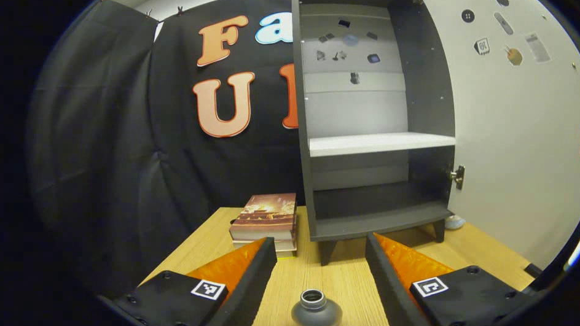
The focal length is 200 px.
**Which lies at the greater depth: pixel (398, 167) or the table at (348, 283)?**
Pixel (398, 167)

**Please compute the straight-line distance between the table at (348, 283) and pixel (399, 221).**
202mm

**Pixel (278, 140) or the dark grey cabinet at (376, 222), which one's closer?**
The dark grey cabinet at (376, 222)

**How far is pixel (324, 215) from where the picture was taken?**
462mm

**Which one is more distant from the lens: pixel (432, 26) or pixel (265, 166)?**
Pixel (265, 166)

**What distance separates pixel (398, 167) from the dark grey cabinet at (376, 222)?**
302mm

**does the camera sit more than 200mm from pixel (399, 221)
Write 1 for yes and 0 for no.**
1

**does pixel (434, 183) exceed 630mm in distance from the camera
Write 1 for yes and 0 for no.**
0

